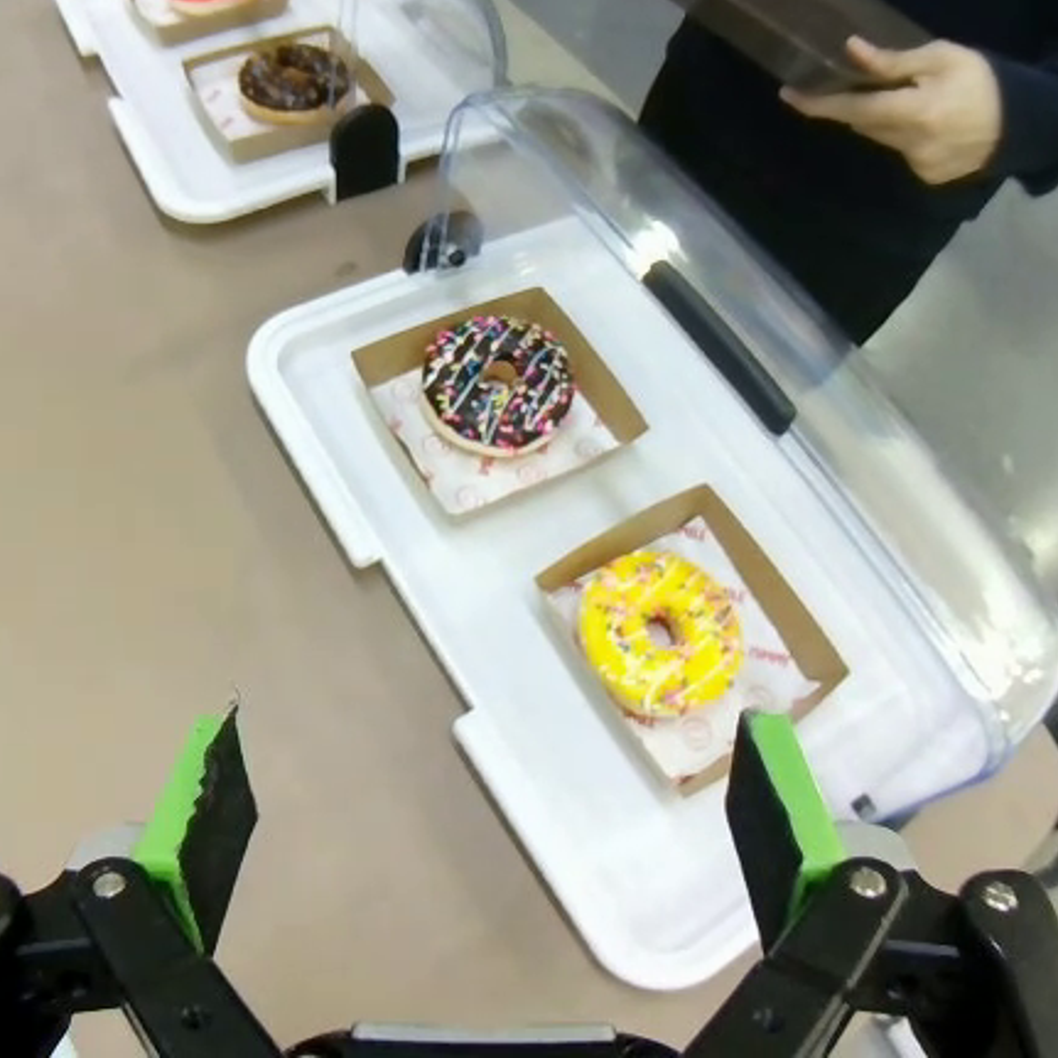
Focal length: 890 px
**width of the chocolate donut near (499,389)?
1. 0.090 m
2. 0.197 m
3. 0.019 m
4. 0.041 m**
1.

